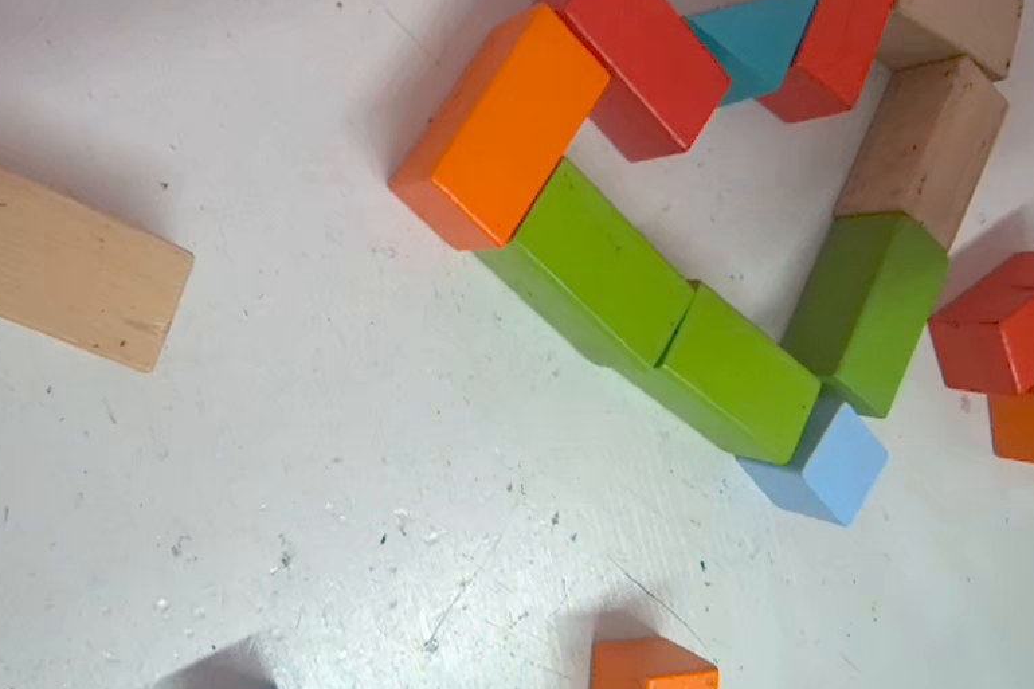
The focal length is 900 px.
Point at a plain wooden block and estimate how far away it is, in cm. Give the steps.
Position in the image: (7, 243)
Edge pixels: (19, 323), (69, 199)
Span in pixels = √((69 − 19)² + (323 − 199)²) = 134 px
Actual span ≈ 2.8 cm
Depth = focal length × actual span / span in pixels = 900 × 2.8 / 134 = 18.8 cm
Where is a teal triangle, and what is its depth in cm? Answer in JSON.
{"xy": [751, 31], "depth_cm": 27.7}
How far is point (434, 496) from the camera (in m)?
0.274
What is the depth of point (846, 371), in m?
0.300
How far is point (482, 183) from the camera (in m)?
0.245
